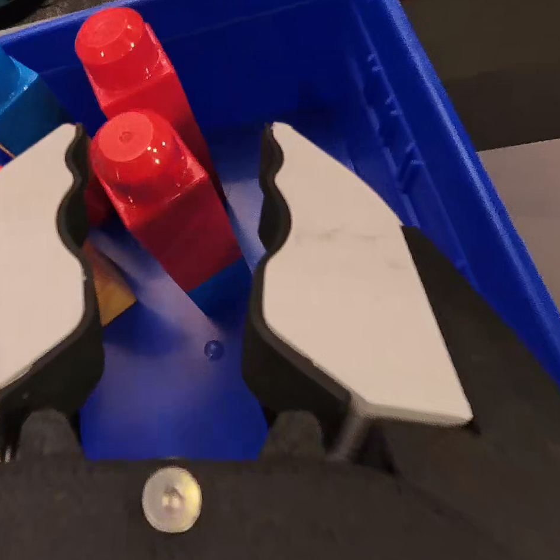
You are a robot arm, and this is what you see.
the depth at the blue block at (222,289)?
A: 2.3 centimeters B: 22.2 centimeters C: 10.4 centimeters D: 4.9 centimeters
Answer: B: 22.2 centimeters
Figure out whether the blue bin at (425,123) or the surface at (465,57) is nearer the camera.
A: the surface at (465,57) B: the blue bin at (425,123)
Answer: B: the blue bin at (425,123)
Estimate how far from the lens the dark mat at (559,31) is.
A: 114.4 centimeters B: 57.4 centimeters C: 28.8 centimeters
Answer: C: 28.8 centimeters
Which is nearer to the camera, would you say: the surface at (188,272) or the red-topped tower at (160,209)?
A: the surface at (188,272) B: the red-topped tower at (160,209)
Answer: B: the red-topped tower at (160,209)
